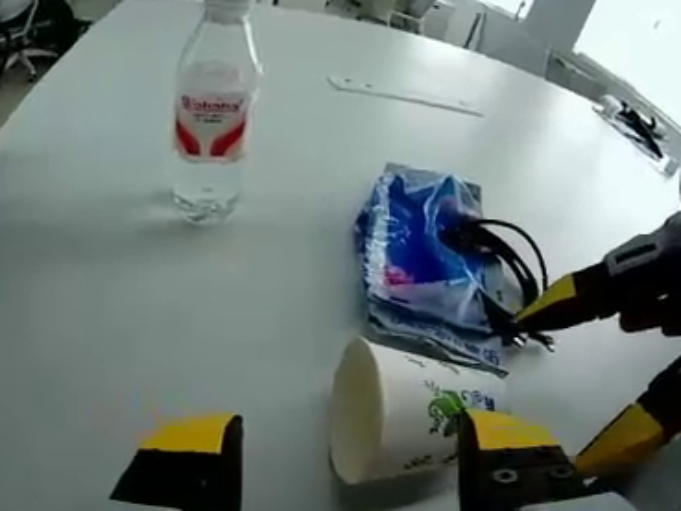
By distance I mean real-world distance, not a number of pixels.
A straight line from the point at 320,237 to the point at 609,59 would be 302.2 centimetres long.
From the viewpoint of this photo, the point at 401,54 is 81.8 centimetres away.
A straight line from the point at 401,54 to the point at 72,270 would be 83.2 centimetres long.
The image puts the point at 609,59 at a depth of 208.5 centimetres.
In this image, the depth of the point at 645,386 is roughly 28.1 centimetres.
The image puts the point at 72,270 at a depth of 22.3 centimetres.
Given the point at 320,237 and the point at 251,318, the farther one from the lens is the point at 320,237.
